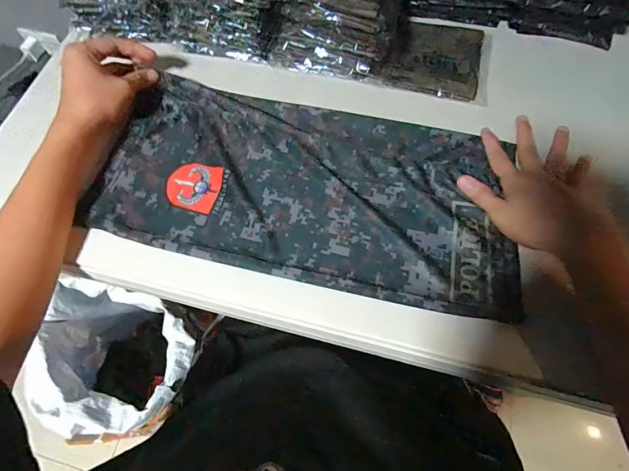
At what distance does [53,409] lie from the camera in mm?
552

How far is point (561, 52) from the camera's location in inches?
19.56

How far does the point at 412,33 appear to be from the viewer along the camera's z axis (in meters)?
0.49

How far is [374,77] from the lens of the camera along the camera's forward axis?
474mm

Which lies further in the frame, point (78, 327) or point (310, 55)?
point (78, 327)

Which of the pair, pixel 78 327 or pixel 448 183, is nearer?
pixel 448 183

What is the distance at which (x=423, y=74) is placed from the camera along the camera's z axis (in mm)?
468

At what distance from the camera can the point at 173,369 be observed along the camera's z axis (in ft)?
2.00

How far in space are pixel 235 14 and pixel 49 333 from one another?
1.950 feet

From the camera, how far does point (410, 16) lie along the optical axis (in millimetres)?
511

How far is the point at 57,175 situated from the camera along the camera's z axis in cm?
36.7

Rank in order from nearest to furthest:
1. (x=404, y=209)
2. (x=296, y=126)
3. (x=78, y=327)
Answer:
(x=404, y=209), (x=296, y=126), (x=78, y=327)

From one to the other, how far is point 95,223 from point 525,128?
1.659ft

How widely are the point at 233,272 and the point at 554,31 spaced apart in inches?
22.18

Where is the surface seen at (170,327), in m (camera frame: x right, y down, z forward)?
(-0.261, 0.168, 0.653)

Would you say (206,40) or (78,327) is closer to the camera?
(206,40)

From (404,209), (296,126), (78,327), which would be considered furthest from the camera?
(78,327)

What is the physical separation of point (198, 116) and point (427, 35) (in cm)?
32.5

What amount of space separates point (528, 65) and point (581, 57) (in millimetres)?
68

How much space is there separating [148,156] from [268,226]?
0.18 meters

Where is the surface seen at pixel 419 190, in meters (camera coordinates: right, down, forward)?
(0.119, -0.051, 0.410)

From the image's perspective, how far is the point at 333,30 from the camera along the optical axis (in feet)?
1.40

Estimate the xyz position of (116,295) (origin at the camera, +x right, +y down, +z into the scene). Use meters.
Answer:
(-0.391, 0.119, 0.713)
